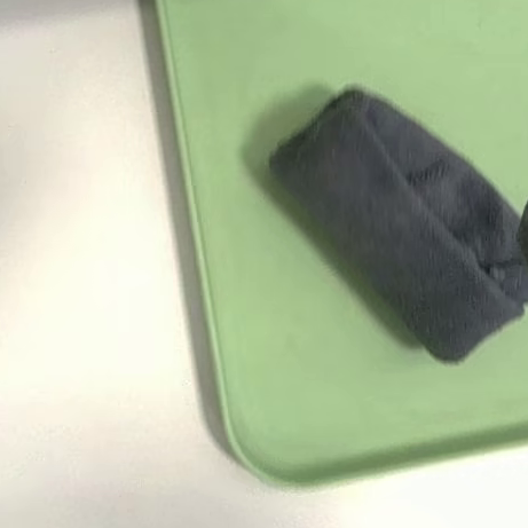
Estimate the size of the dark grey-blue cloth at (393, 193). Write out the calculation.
Actual span ≈ 11.3 cm
Edges: (320, 113), (509, 322)
Span in the image = √((509 − 320)² + (322 − 113)²) = 282 px
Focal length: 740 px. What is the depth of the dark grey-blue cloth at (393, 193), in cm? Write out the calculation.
Depth = focal length × actual span / span in the image = 740 × 11.3 / 282 = 29.7 cm
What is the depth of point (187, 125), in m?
0.337
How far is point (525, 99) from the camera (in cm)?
35.6
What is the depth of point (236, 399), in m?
0.328
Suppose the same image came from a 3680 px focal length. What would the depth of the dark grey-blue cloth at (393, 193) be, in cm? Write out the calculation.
Depth = focal length × actual span / span in the image = 3680 × 11.3 / 282 = 147.5 cm
